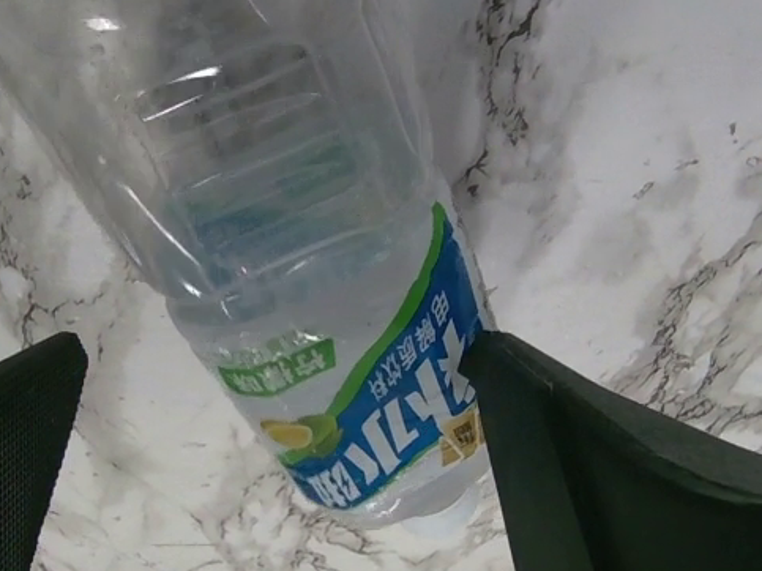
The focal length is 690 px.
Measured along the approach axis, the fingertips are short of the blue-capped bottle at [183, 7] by 3 cm.
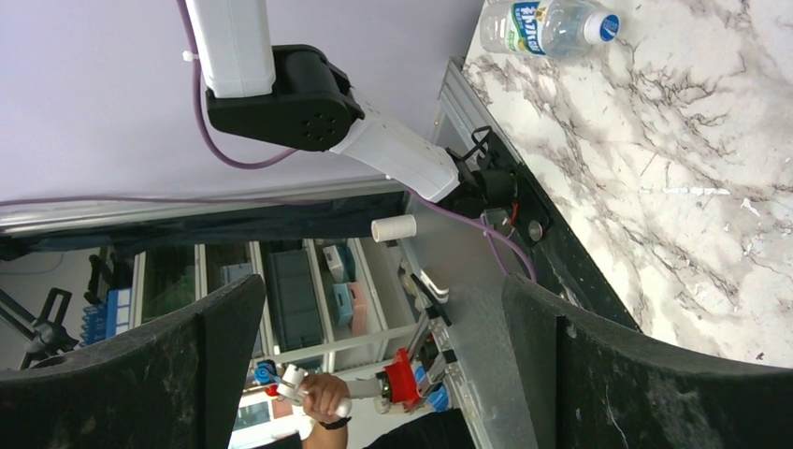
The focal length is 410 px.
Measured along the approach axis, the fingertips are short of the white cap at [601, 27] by 33 cm.
